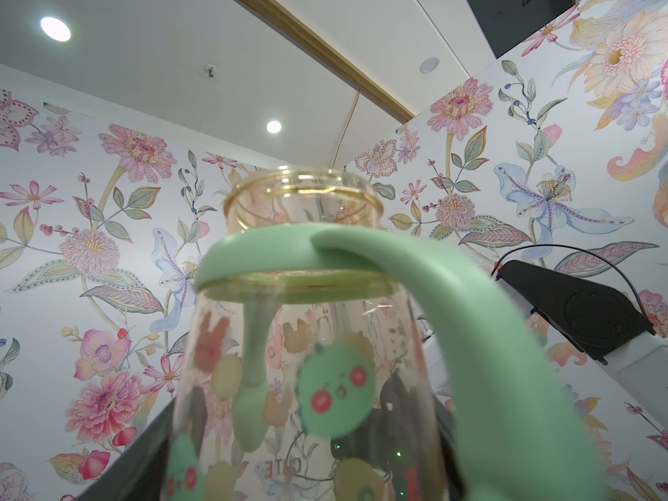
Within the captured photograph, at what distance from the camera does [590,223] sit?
2.077 feet

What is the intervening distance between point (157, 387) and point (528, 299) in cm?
68.0

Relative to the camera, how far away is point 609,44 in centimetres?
62.6

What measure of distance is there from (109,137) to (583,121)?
3.564 feet

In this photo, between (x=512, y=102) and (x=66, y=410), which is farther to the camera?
(x=512, y=102)

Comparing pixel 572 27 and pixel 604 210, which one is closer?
pixel 604 210

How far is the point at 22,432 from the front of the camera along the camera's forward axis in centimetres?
41.5

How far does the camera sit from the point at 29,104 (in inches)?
21.04

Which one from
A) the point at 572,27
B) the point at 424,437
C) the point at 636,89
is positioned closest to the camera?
the point at 424,437

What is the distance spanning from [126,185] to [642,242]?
3.601 ft

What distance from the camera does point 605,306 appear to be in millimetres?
324

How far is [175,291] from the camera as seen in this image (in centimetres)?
65.4

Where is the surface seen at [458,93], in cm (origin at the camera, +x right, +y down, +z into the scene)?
(35.1, -42.2, 82.8)

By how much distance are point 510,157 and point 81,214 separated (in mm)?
1004

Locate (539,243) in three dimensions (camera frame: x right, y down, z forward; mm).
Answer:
(467, -16, 689)

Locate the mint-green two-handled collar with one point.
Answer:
[346,251]

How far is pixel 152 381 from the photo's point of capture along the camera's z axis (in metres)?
0.57

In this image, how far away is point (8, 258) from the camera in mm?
455
